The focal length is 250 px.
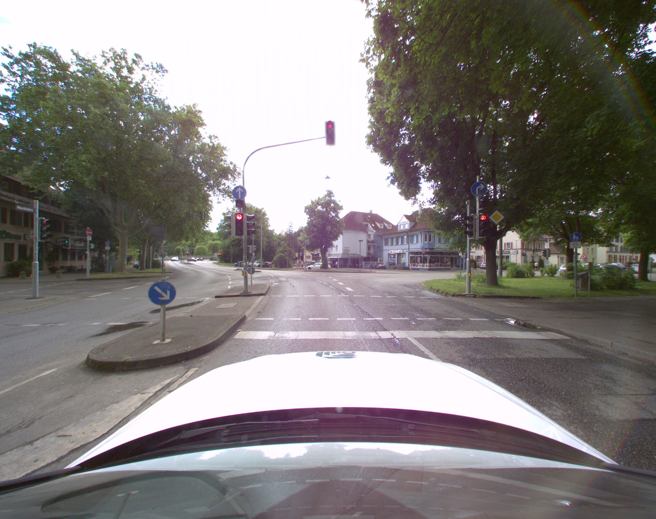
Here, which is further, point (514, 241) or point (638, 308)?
point (514, 241)

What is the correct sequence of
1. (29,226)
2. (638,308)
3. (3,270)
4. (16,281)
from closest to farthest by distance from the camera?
(638,308) → (16,281) → (3,270) → (29,226)

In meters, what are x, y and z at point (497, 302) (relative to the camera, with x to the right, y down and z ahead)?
(6.02, 1.60, 8.94)

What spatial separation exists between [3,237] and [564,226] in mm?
49400

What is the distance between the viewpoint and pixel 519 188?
32.4 feet

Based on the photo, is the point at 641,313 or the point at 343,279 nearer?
the point at 641,313

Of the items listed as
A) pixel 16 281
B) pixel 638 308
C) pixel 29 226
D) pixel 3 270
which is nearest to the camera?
pixel 638 308

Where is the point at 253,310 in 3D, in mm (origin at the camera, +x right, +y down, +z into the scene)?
(-2306, 1500, 7156)

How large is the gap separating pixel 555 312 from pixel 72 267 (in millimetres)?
41573

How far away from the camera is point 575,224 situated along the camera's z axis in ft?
76.0

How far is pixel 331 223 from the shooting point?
114 ft

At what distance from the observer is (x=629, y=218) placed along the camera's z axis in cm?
1479

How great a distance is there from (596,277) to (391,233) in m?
38.6

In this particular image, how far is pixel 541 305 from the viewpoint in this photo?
861cm

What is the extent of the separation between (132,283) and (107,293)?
233 inches

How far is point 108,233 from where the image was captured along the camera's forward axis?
95.9ft

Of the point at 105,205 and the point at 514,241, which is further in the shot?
the point at 514,241

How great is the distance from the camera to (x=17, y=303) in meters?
9.38

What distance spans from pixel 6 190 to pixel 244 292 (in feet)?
102

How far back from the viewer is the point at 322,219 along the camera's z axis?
34178 mm

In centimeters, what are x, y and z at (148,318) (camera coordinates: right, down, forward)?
(-509, 166, 680)

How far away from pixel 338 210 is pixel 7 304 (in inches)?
1178

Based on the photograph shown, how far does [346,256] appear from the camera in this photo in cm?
5757
